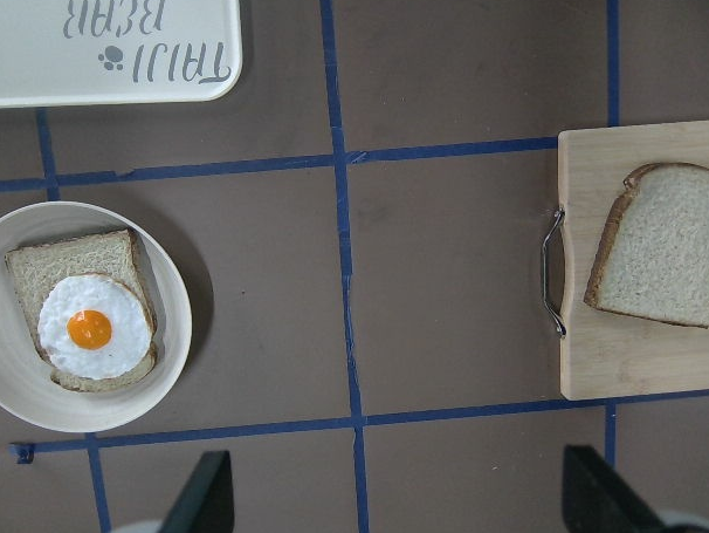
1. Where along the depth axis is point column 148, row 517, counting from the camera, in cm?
Estimated at 51.6 cm.
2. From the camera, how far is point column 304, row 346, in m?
Maybe 0.490 m.
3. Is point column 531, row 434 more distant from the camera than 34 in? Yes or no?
no
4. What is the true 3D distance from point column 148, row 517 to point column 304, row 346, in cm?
Somewhere around 22.6 cm.
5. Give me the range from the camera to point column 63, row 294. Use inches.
17.7 in or so.
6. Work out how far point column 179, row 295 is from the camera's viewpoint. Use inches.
I'd estimate 18.3 in.
